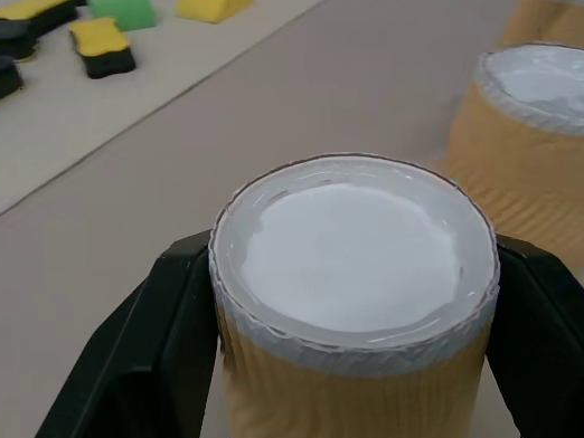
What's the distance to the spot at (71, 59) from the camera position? approximately 34.5 cm
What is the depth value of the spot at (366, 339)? approximately 6.5 cm
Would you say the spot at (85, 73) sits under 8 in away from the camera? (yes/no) no
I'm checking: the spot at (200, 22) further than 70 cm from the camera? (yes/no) no
